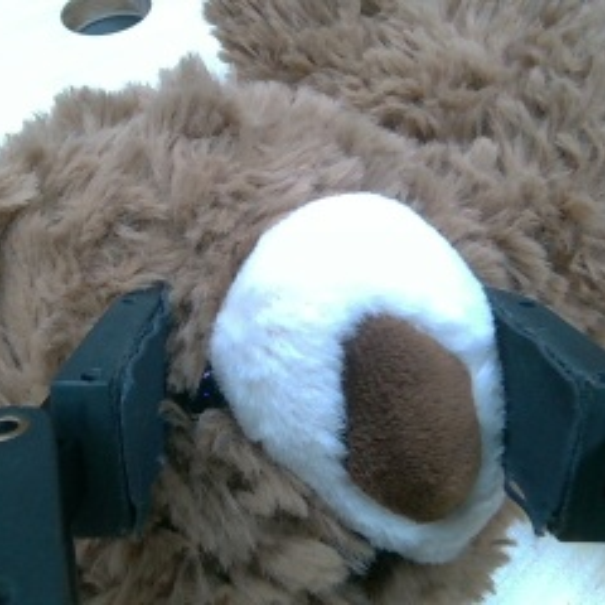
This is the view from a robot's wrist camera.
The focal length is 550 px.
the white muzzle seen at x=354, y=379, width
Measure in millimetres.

46 millimetres

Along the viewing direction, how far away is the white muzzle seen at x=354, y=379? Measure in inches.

2.6 inches

